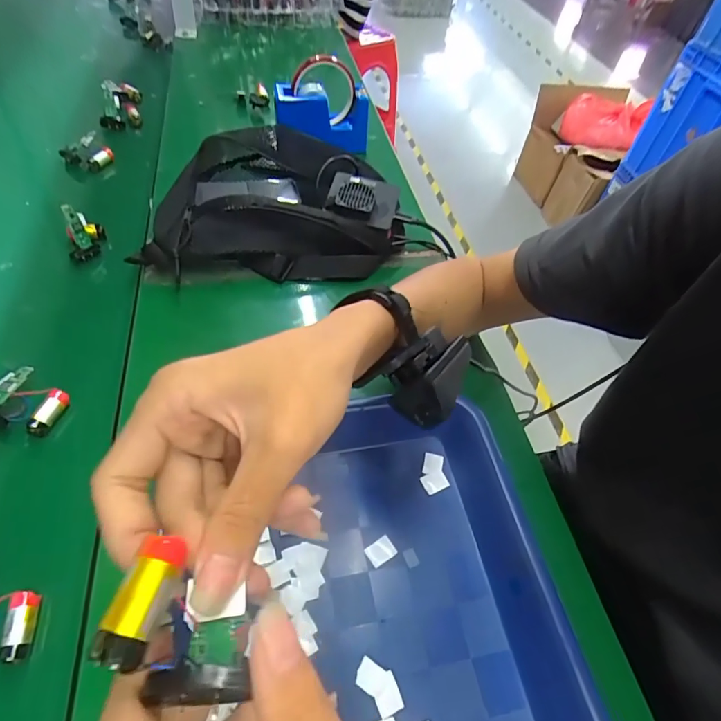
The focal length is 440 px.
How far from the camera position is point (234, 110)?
749mm

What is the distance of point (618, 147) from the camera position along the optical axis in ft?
5.654

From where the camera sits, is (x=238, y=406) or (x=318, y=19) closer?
(x=238, y=406)

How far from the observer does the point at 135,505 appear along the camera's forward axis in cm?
16.4

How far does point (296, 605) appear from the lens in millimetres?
291

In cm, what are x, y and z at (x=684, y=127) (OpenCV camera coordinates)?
(97.0, -69.7, 132.7)

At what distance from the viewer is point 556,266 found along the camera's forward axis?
0.308 metres

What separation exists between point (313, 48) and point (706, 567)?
49.08 inches

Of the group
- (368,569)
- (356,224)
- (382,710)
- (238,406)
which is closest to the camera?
(238,406)

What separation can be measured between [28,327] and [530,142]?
84.30 inches

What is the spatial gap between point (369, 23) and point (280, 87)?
5.708ft

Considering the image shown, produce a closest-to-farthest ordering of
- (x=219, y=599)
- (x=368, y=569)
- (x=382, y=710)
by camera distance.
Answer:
(x=219, y=599) → (x=382, y=710) → (x=368, y=569)

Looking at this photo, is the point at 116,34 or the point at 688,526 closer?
the point at 688,526

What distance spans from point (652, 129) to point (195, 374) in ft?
5.888

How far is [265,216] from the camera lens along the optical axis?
1.515 ft

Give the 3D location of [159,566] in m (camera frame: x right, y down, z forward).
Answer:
(-0.062, 0.063, 0.136)

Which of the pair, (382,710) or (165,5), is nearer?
(382,710)

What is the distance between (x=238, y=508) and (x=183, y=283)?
370mm

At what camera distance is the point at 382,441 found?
37.1 centimetres

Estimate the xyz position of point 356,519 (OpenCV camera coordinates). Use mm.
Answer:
(-3, 119, 333)

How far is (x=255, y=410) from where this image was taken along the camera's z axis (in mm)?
176

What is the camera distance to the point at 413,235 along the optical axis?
1.722ft

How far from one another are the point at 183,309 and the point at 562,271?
1.162 feet
